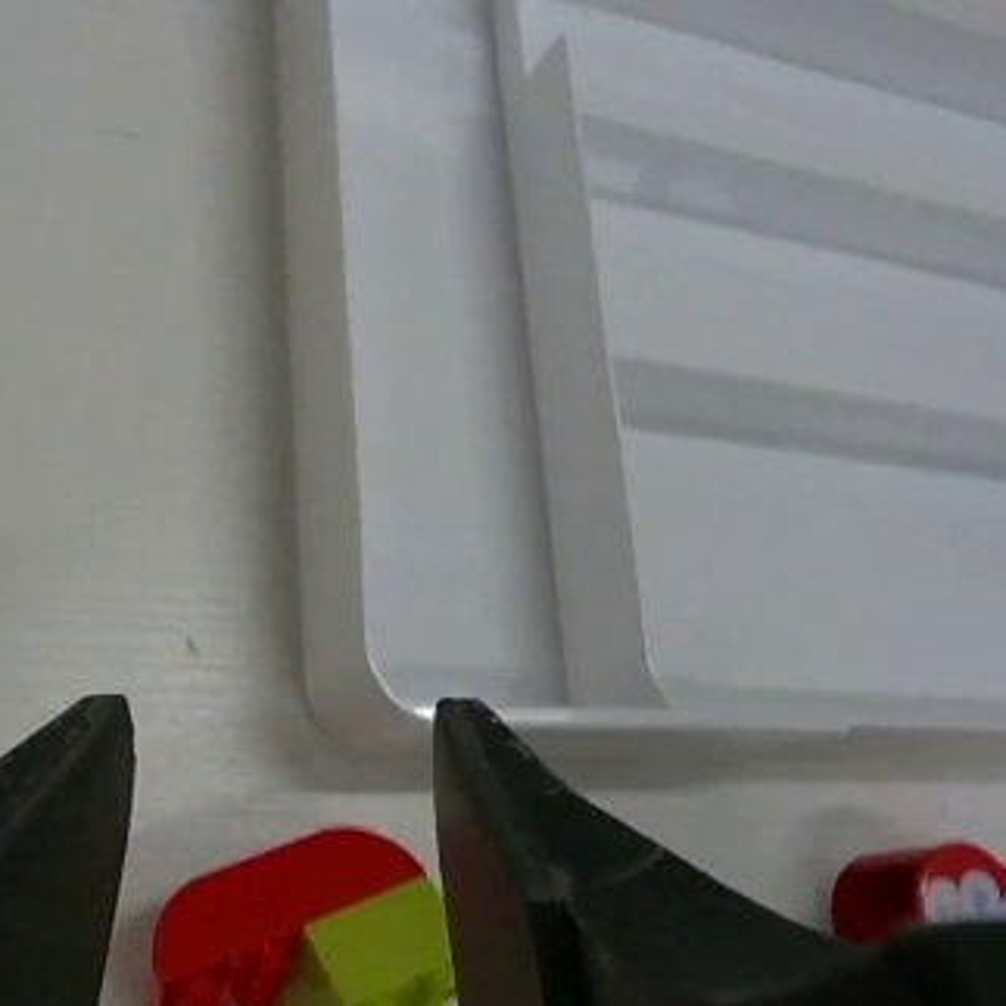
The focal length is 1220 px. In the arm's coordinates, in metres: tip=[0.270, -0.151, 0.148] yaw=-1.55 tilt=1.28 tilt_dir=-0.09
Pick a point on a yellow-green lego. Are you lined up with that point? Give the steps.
Yellow-green lego: at (372, 991)
Spot straight below the gripper: (97, 879)
Gap right in the image: about 0.049 m
Gap up in the image: about -0.026 m
Image right, in the arm's axes = (cos(yaw), sin(yaw)) = (cos(-1.55), sin(-1.55)) = (0.021, -1.000)
Image up, in the arm's axes = (-sin(yaw), cos(yaw)) = (1.000, 0.021)
Move = gap right * image right + gap up * image up = 0.049 * (0.021, -1.000) + (-0.026) * (1.000, 0.021) = (-0.025, -0.050) m
New position = tip + move = (0.270, -0.151) + (-0.025, -0.050) = (0.245, -0.201) m
Distance to move = sqrt((-0.025)^2 + (-0.050)^2) = 0.056 m
Lined up (within 0.02 m)? 0.056 >= 0.02, so no
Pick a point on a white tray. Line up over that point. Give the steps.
White tray: at (833, 431)
Spot straight below the gripper: (97, 879)
Gap right in the image: about 0.217 m
Gap up in the image: about 0.145 m
Image right, in the arm's axes = (cos(yaw), sin(yaw)) = (cos(-1.55), sin(-1.55)) = (0.021, -1.000)
Image up, in the arm's axes = (-sin(yaw), cos(yaw)) = (1.000, 0.021)
Move = gap right * image right + gap up * image up = 0.217 * (0.021, -1.000) + 0.145 * (1.000, 0.021) = (0.150, -0.214) m
New position = tip + move = (0.270, -0.151) + (0.150, -0.214) = (0.420, -0.365) m
Distance to move = sqrt(0.150^2 + (-0.214)^2) = 0.261 m
Lined up before the move (within 0.02 m)? 0.261 >= 0.02, so no
